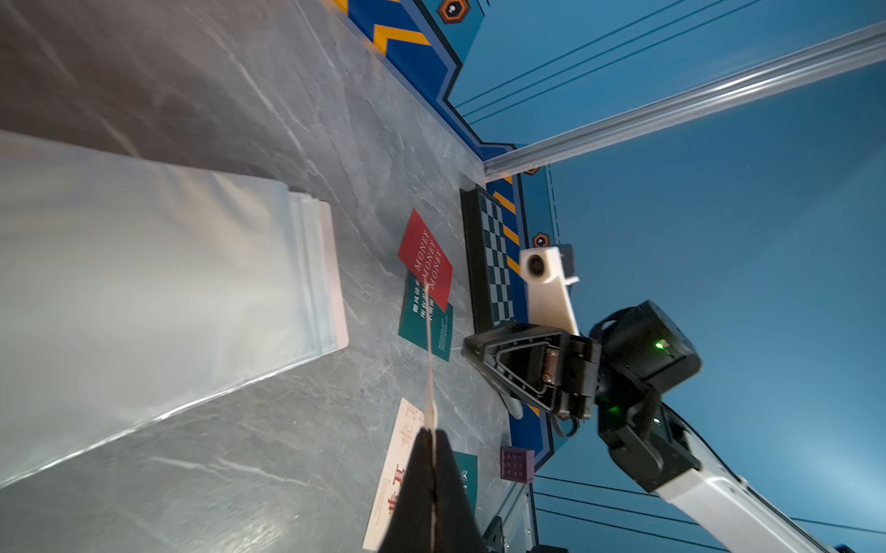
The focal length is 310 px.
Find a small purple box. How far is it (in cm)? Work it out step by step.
Position in the image: (518, 459)
Edge pixels: (500, 465), (534, 465)
Size in the image = 534 - 500 = 34 px
True size ~ 6.8 cm
Depth = focal length * true size / size in the image = 310 * 6.8 / 34 = 62.0 cm
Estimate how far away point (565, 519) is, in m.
0.721
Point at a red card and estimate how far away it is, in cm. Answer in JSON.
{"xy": [422, 256], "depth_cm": 47.8}
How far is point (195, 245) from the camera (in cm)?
20.4
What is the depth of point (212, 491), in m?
0.208
